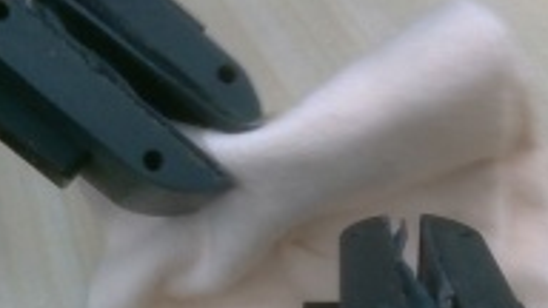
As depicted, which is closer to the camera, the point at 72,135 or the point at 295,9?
the point at 72,135

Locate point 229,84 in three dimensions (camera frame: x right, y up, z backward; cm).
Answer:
(-0.6, 1.0, -9.6)

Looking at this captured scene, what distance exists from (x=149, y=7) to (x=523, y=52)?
10.9cm

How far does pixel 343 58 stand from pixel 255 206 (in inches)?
3.35

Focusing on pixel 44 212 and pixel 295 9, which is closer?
pixel 44 212

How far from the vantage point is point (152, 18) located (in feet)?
0.309

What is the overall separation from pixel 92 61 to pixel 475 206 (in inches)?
2.44

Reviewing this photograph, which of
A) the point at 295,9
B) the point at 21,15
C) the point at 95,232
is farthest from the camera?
the point at 295,9

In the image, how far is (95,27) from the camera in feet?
0.304

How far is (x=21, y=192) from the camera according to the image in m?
0.182

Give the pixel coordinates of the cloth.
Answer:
(415,98)

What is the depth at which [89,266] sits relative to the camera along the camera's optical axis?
0.161 m

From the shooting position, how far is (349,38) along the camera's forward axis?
7.19 inches

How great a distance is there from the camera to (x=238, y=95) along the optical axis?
0.317 feet

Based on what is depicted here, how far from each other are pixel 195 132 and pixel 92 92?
1.6 cm

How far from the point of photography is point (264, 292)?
0.110 m

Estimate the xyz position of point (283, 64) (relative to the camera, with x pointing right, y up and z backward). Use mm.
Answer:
(4, 25, -184)

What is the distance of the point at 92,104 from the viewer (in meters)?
0.088
